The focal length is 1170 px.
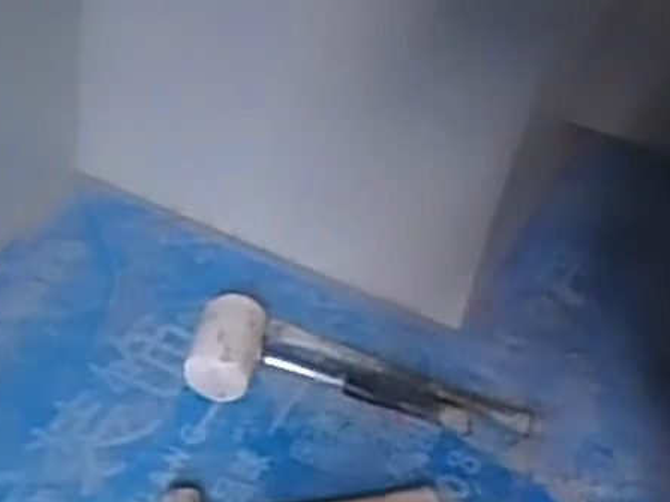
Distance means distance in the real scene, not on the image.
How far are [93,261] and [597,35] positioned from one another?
71.2 cm

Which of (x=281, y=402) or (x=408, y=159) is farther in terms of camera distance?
(x=408, y=159)

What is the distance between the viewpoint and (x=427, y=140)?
1.575 m

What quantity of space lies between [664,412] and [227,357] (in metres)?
0.468

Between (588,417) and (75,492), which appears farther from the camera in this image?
(588,417)

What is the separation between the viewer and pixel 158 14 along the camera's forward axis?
1375 mm

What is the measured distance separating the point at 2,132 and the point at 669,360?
82.3cm

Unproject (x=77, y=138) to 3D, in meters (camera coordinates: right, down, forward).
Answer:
(-0.332, -0.145, 1.477)

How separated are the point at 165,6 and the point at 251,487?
59.3 centimetres

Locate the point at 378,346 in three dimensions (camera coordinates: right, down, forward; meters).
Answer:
(0.044, 0.100, 1.237)

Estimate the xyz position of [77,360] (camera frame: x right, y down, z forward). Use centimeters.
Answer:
(-26.2, 11.2, 116.6)

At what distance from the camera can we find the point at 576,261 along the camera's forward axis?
141.0cm

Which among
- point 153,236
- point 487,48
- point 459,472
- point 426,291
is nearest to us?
point 459,472

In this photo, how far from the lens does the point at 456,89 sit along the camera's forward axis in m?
1.542

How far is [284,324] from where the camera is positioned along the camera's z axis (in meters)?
1.245

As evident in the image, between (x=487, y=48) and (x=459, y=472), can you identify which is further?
(x=487, y=48)

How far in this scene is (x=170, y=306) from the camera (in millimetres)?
1241

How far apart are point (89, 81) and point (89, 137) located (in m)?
0.087

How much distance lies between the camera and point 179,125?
1.500 meters

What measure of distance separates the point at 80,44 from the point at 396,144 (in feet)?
1.452

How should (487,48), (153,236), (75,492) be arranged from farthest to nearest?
(487,48) > (153,236) > (75,492)

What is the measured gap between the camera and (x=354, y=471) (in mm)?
1139

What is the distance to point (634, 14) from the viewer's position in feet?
5.023
